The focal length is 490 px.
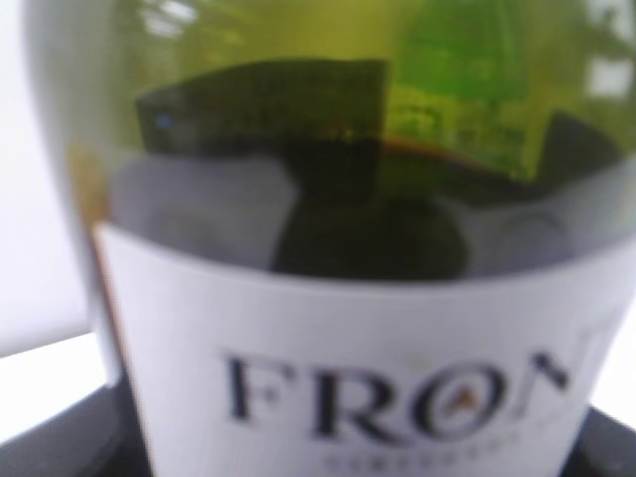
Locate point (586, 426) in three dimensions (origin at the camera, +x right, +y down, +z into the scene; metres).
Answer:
(0.040, 0.031, 0.074)

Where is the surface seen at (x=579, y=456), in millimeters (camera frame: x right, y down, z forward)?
(35, 31, 65)

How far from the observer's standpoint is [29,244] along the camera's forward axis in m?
0.26

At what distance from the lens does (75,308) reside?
29.3cm

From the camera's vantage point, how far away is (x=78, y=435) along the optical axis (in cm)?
7.0

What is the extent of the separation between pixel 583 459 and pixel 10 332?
0.986 feet

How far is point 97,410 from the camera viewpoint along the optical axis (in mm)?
78

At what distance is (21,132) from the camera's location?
231 mm

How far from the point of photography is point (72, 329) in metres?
0.29

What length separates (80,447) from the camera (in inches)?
2.65

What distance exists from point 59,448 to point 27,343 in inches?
10.02

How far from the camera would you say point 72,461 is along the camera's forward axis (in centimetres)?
6.3

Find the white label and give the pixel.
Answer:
[348,377]
